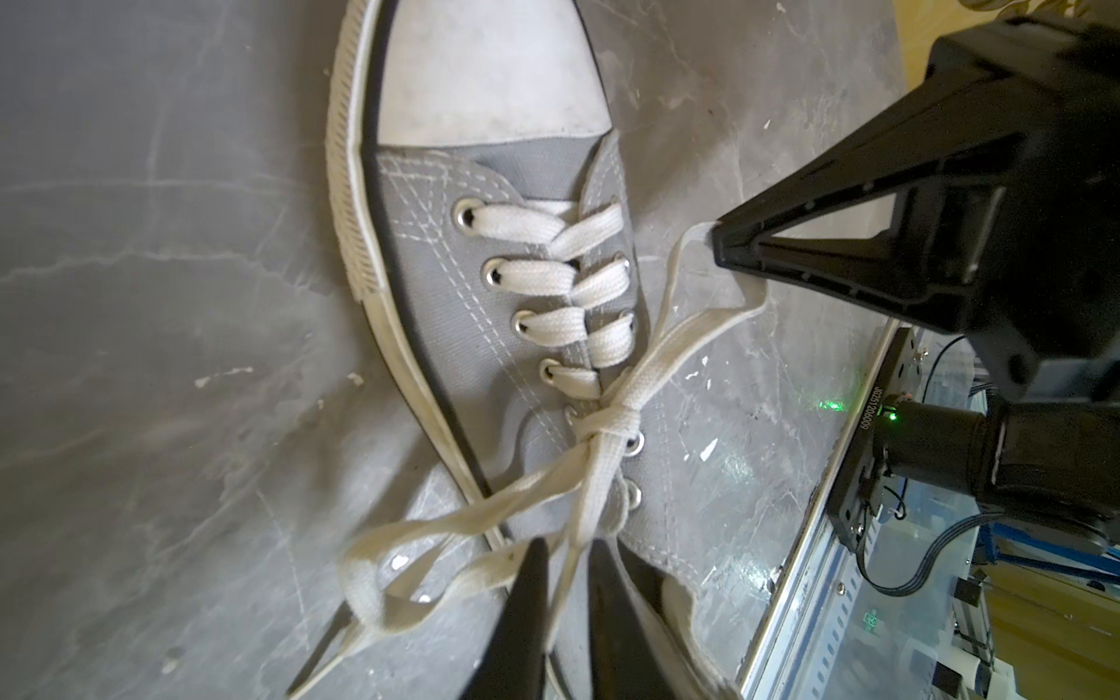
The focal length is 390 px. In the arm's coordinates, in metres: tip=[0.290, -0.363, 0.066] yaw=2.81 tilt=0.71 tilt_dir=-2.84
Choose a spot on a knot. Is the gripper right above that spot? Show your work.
Knot: pixel (616, 419)
Going straight down, the gripper lands at: (523, 524)
Error right in the picture ≈ 0.017 m
Error up in the picture ≈ 0.029 m
Picture right, in the arm's axes = (cos(yaw), sin(yaw)) = (cos(2.81), sin(2.81)) = (-0.946, 0.326)
Picture up, in the arm's axes = (-sin(yaw), cos(yaw)) = (-0.326, -0.946)
Move = error right × picture right + error up × picture up = 0.017 × (-0.946, 0.326) + 0.029 × (-0.326, -0.946) = (-0.026, -0.022) m
Target = tip + move = (0.290, -0.363) + (-0.026, -0.022) = (0.264, -0.385) m
Distance to move = √((-0.026)² + (-0.022)²) = 0.034 m
Lined up (within 0.02 m)? 0.034 ≥ 0.02, so no
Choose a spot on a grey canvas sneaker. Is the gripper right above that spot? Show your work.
Grey canvas sneaker: pixel (480, 200)
Going straight down, the gripper lands at: (523, 524)
Error right in the picture ≈ -0.012 m
Error up in the picture ≈ 0.084 m
Picture right, in the arm's axes = (cos(yaw), sin(yaw)) = (cos(2.81), sin(2.81)) = (-0.946, 0.326)
Picture up, in the arm's axes = (-sin(yaw), cos(yaw)) = (-0.326, -0.946)
Move = error right × picture right + error up × picture up = -0.012 × (-0.946, 0.326) + 0.084 × (-0.326, -0.946) = (-0.016, -0.083) m
Target = tip + move = (0.290, -0.363) + (-0.016, -0.083) = (0.274, -0.446) m
Distance to move = √((-0.016)² + (-0.083)²) = 0.085 m
Lined up (within 0.02 m)? 0.085 ≥ 0.02, so no
